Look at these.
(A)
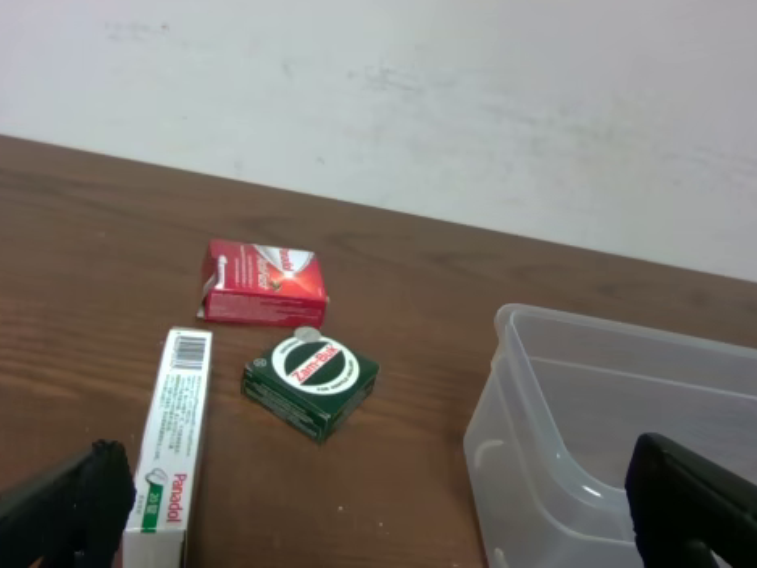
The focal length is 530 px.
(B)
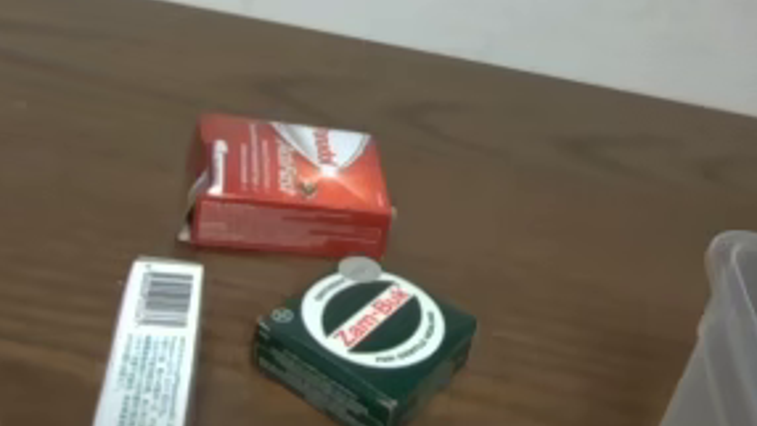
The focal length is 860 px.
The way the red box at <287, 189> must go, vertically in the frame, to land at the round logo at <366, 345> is down.
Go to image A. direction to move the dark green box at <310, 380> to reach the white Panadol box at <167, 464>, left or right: left
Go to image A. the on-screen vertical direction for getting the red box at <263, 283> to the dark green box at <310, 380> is down
